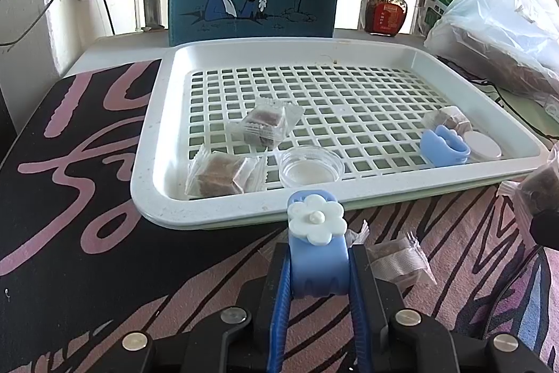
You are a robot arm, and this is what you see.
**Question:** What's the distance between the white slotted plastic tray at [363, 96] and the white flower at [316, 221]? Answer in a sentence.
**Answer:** As the crow flies, the white slotted plastic tray at [363, 96] to the white flower at [316, 221] is 22.2 centimeters.

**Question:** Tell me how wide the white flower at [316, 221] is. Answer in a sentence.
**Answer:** From the image, the width of the white flower at [316, 221] is estimated at 2.0 centimeters.

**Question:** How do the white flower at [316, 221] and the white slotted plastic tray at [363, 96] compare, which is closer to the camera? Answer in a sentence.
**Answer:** For the white flower at [316, 221] versus the white slotted plastic tray at [363, 96], closer to the camera is the white flower.

